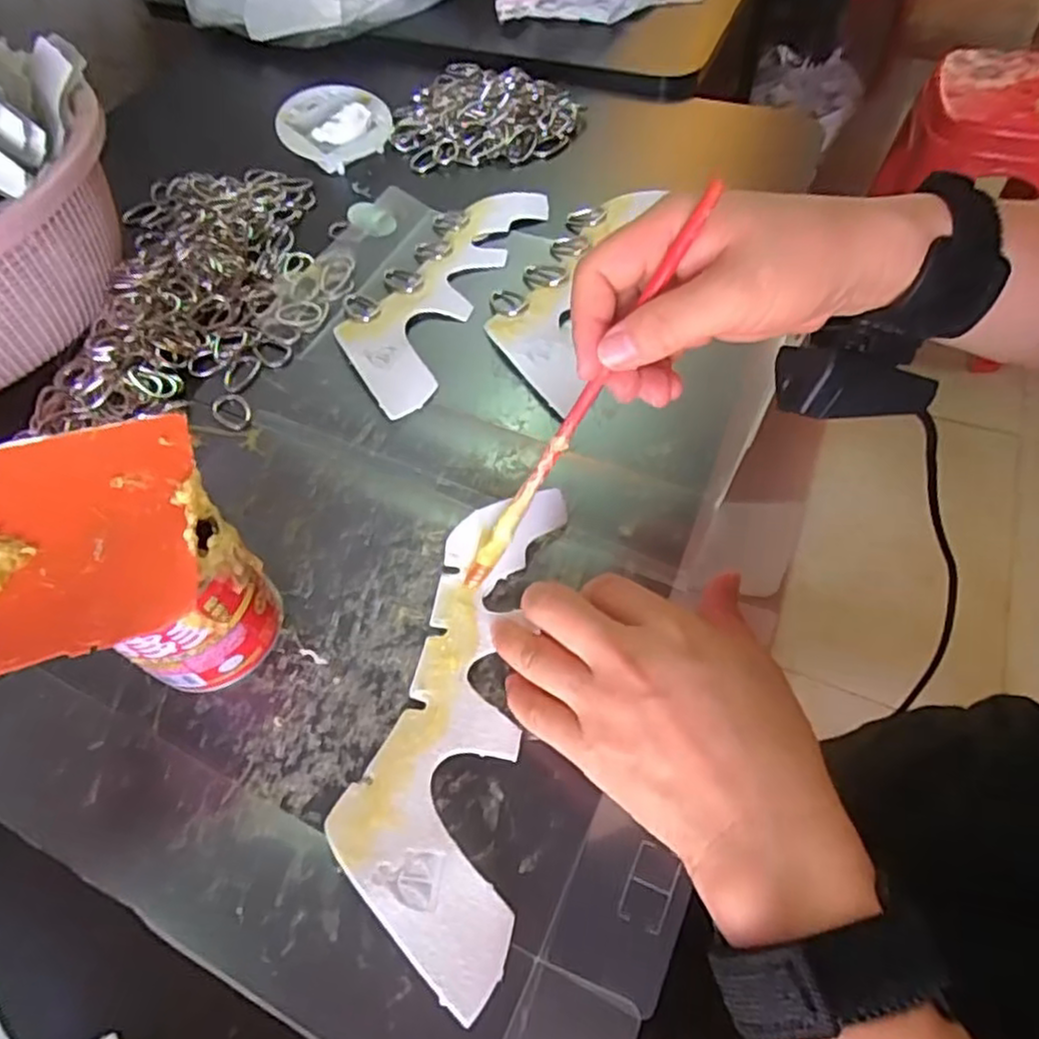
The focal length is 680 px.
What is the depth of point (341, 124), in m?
0.52
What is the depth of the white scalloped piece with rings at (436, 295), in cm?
44.3
